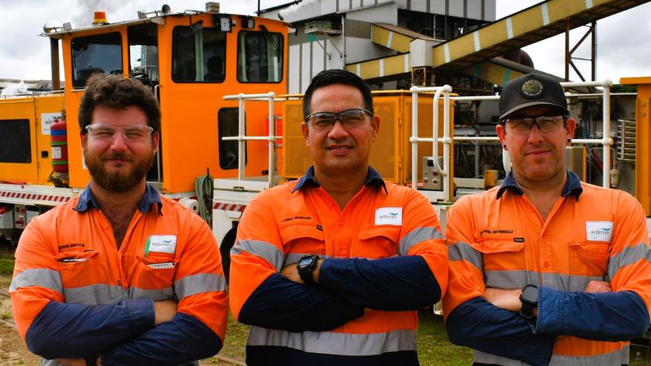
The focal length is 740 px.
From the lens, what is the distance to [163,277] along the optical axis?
2775 millimetres

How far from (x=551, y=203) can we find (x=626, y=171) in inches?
151

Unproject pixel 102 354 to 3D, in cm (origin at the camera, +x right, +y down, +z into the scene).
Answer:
(-75, 58, 260)

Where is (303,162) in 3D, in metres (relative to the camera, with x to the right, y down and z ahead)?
(-0.24, -0.22, 7.98)

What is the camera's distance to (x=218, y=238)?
8707 millimetres

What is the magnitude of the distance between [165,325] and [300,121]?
543 cm

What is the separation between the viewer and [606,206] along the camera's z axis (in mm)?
2696

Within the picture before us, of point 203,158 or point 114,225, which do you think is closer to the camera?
point 114,225

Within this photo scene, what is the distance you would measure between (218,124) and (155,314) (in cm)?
699

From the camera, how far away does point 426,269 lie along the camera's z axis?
2666mm

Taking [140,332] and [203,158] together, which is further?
[203,158]

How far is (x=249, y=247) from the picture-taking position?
2.78 m

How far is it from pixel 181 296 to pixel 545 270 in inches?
52.6

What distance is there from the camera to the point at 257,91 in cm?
986

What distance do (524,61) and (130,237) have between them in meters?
25.2

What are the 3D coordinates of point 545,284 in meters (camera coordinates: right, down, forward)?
(0.80, 0.37, 2.68)

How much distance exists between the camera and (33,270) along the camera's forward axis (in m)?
2.66

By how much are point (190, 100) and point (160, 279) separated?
22.0 feet

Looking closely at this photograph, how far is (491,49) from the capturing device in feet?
73.4

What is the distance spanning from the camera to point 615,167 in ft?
20.6

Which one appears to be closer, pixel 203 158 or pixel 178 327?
pixel 178 327
